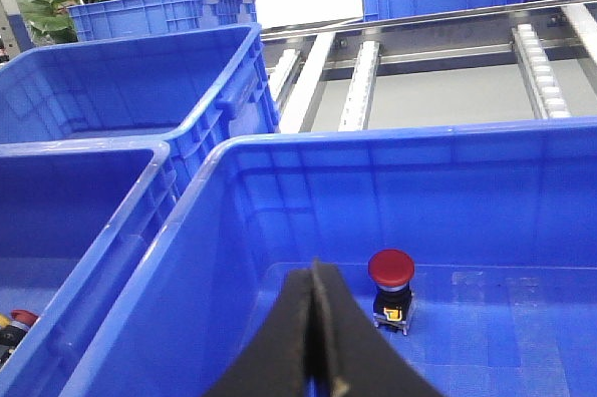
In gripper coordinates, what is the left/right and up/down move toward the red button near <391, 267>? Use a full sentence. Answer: To line the gripper up with the red button near <391, 267> in its own frame, it should move 7.0 cm right and 14.5 cm down.
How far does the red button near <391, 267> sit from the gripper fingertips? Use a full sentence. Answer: The distance separating the red button near <391, 267> from the fingertips is 29.8 cm.
